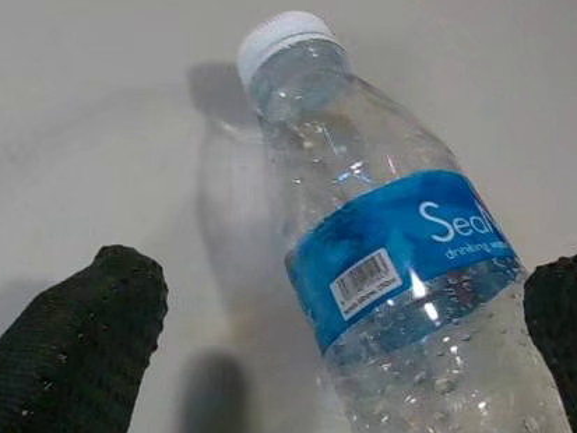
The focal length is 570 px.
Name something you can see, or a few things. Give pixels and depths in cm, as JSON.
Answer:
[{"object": "bottle", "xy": [396, 261], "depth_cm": 11.9}]

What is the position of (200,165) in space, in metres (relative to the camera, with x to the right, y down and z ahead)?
(-0.027, -0.015, 0.177)

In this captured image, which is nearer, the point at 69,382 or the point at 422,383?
the point at 69,382

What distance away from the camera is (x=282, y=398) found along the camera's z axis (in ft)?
0.484

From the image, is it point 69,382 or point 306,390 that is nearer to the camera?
point 69,382

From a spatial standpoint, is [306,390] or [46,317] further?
[306,390]

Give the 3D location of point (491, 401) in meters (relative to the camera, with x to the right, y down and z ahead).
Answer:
(0.039, 0.036, 0.108)

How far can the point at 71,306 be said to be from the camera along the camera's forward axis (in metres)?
0.074

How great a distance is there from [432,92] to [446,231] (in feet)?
0.413

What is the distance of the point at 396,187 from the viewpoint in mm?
127

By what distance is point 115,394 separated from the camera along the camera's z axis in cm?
7.4

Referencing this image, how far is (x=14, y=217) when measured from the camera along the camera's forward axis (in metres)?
0.149

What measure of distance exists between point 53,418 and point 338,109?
0.342ft

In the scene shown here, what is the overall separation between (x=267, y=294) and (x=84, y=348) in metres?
0.094

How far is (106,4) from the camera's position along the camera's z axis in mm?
195

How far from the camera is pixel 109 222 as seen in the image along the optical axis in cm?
15.7

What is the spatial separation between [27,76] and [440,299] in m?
0.134

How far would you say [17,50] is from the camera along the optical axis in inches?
6.86
